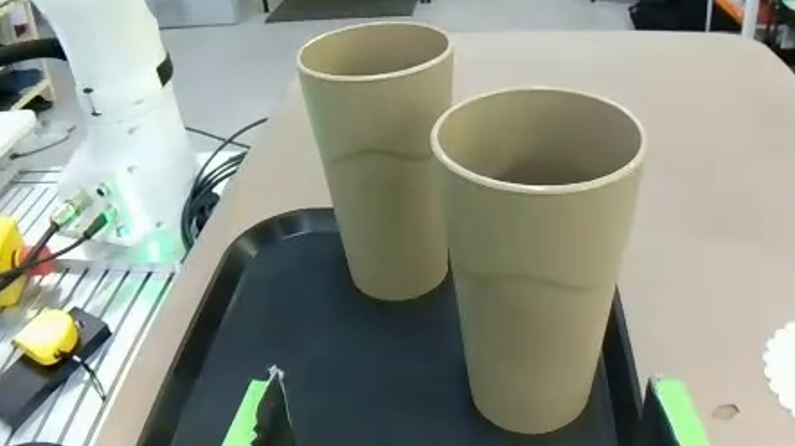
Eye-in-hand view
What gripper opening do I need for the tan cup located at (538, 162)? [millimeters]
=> I'd estimate 71 millimeters.
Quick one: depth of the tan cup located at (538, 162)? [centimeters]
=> 30.1 centimeters, roughly.
